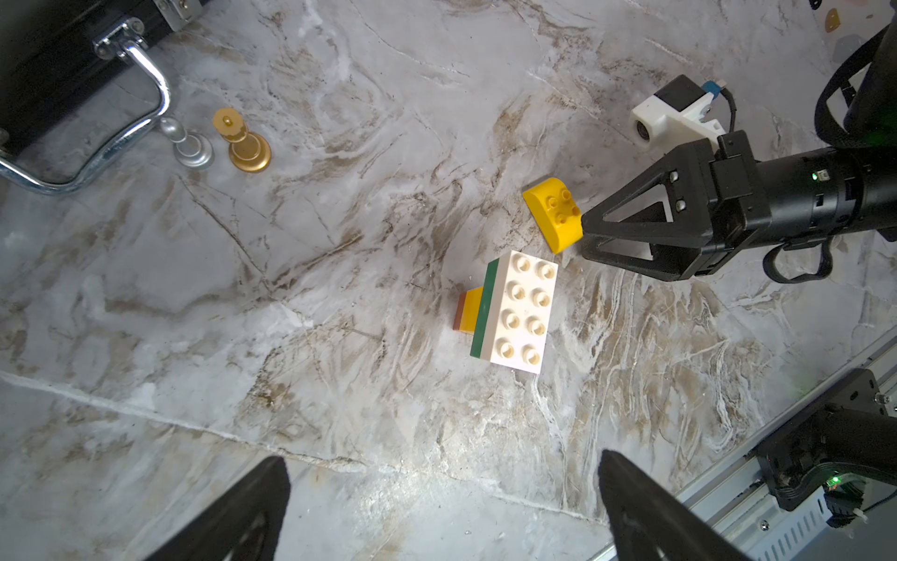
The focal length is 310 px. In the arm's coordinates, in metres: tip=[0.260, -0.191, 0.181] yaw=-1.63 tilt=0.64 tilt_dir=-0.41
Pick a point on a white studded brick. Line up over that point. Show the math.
White studded brick: pixel (516, 316)
Going straight down, the gripper lands at: (390, 384)
Error right in the picture ≈ 0.061 m
Error up in the picture ≈ 0.048 m
Picture right, in the arm's axes = (cos(yaw), sin(yaw)) = (cos(-1.63), sin(-1.63)) = (-0.059, -0.998)
Picture up, in the arm's axes = (-sin(yaw), cos(yaw)) = (0.998, -0.059)
Move = error right * picture right + error up * picture up = 0.061 * (-0.059, -0.998) + 0.048 * (0.998, -0.059) = (0.044, -0.064) m
New position = tip + move = (0.260, -0.191) + (0.044, -0.064) = (0.304, -0.255) m
Length of the move = sqrt(0.044^2 + (-0.064)^2) = 0.078 m
Lined up already (within 0.02 m)? 0.078 >= 0.02, so no
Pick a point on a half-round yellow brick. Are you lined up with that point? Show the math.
Half-round yellow brick: pixel (553, 214)
Going straight down, the gripper lands at: (390, 384)
Error right in the picture ≈ 0.142 m
Error up in the picture ≈ 0.139 m
Picture right, in the arm's axes = (cos(yaw), sin(yaw)) = (cos(-1.63), sin(-1.63)) = (-0.059, -0.998)
Picture up, in the arm's axes = (-sin(yaw), cos(yaw)) = (0.998, -0.059)
Move = error right * picture right + error up * picture up = 0.142 * (-0.059, -0.998) + 0.139 * (0.998, -0.059) = (0.130, -0.150) m
New position = tip + move = (0.260, -0.191) + (0.130, -0.150) = (0.390, -0.341) m
Length of the move = sqrt(0.130^2 + (-0.150)^2) = 0.198 m
Lined up (within 0.02 m)? 0.198 >= 0.02, so no
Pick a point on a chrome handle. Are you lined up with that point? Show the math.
Chrome handle: pixel (165, 90)
Going straight down, the gripper lands at: (390, 384)
Error right in the picture ≈ -0.166 m
Error up in the picture ≈ 0.202 m
Picture right, in the arm's axes = (cos(yaw), sin(yaw)) = (cos(-1.63), sin(-1.63)) = (-0.059, -0.998)
Picture up, in the arm's axes = (-sin(yaw), cos(yaw)) = (0.998, -0.059)
Move = error right * picture right + error up * picture up = -0.166 * (-0.059, -0.998) + 0.202 * (0.998, -0.059) = (0.211, 0.154) m
New position = tip + move = (0.260, -0.191) + (0.211, 0.154) = (0.471, -0.037) m
Length of the move = sqrt(0.211^2 + 0.154^2) = 0.261 m
Lined up (within 0.02 m)? 0.261 >= 0.02, so no
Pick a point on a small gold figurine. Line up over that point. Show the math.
Small gold figurine: pixel (245, 141)
Going straight down, the gripper lands at: (390, 384)
Error right in the picture ≈ -0.108 m
Error up in the picture ≈ 0.166 m
Picture right, in the arm's axes = (cos(yaw), sin(yaw)) = (cos(-1.63), sin(-1.63)) = (-0.059, -0.998)
Picture up, in the arm's axes = (-sin(yaw), cos(yaw)) = (0.998, -0.059)
Move = error right * picture right + error up * picture up = -0.108 * (-0.059, -0.998) + 0.166 * (0.998, -0.059) = (0.172, 0.098) m
New position = tip + move = (0.260, -0.191) + (0.172, 0.098) = (0.432, -0.093) m
Length of the move = sqrt(0.172^2 + 0.098^2) = 0.198 m
Lined up already (within 0.02 m)? 0.198 >= 0.02, so no
